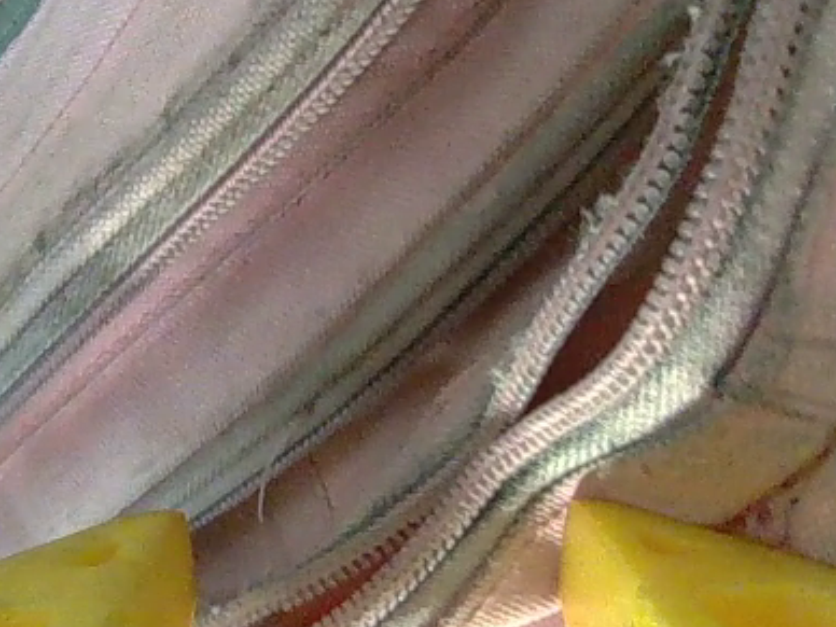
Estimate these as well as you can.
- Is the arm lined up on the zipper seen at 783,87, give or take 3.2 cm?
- No.
